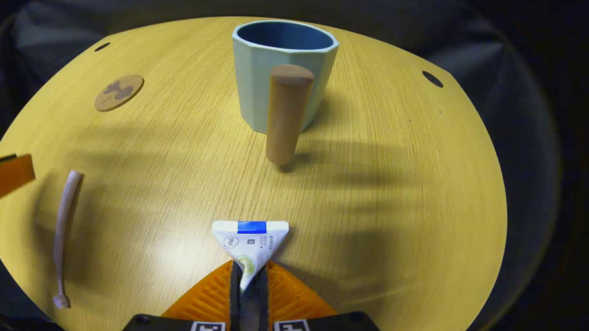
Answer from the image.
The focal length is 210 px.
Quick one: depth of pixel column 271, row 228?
14.1 cm
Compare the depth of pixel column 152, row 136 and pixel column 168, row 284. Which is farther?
pixel column 152, row 136
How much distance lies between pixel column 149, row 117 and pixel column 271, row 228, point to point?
19.2 cm
